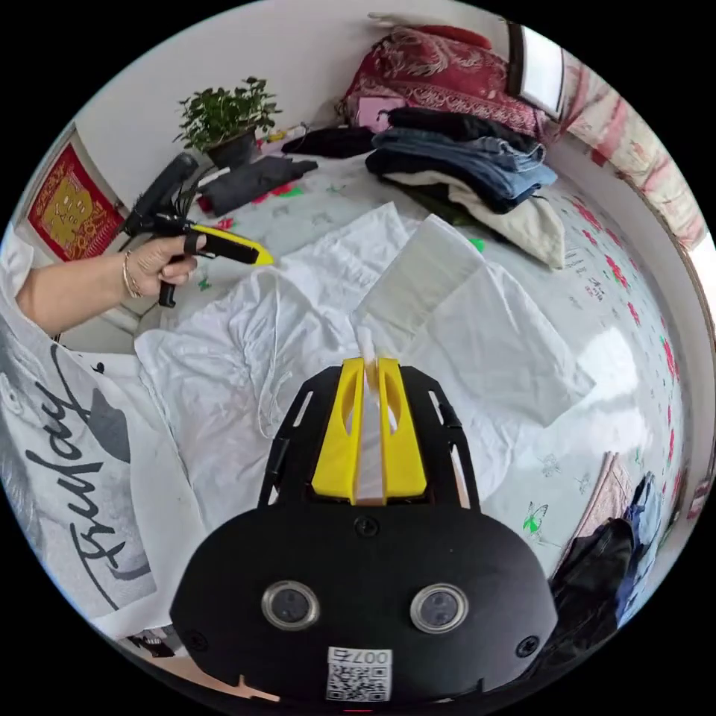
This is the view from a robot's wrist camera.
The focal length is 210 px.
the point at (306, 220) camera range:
14.8 inches
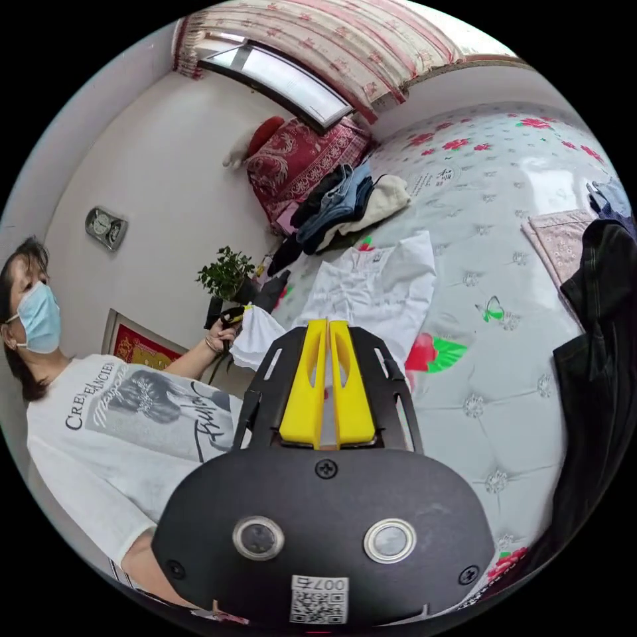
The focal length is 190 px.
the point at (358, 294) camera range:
20.0 inches
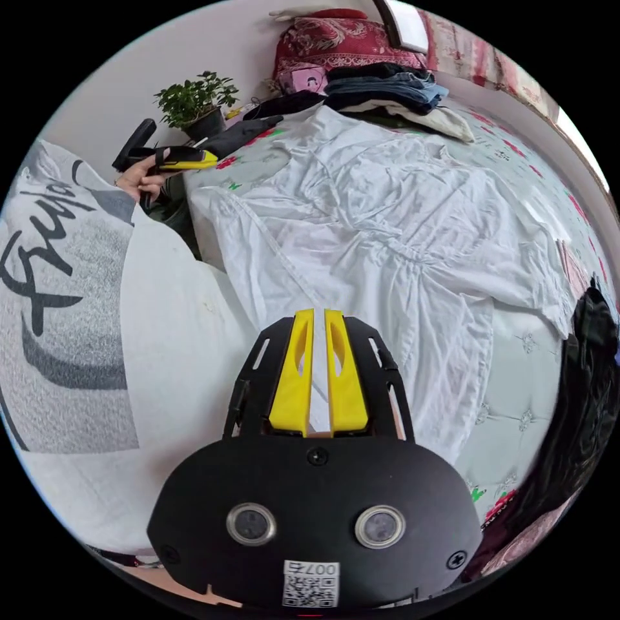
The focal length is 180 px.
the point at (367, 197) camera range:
9.7 inches
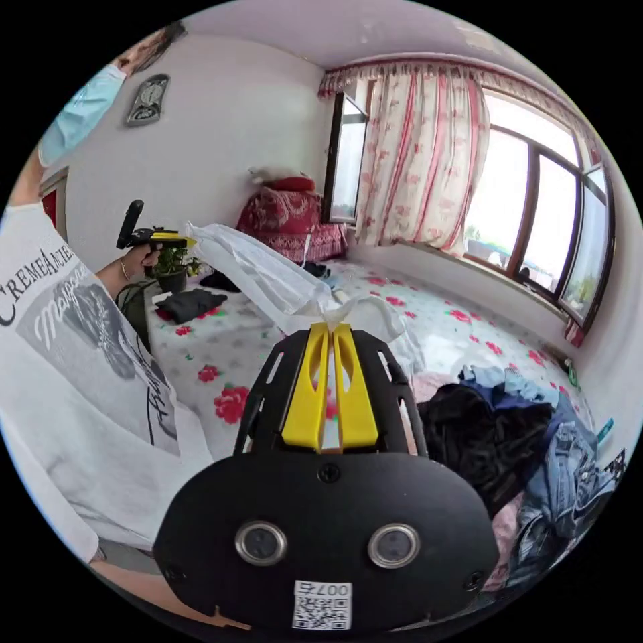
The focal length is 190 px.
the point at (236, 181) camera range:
51.1 inches
